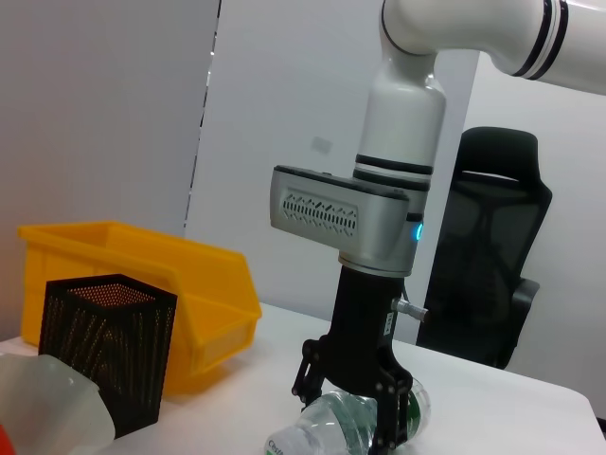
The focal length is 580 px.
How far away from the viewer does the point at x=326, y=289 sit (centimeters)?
90.6 cm
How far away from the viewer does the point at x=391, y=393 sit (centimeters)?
42.5 cm
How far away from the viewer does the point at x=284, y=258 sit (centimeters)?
91.5 cm
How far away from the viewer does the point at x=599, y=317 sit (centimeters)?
229.5 cm
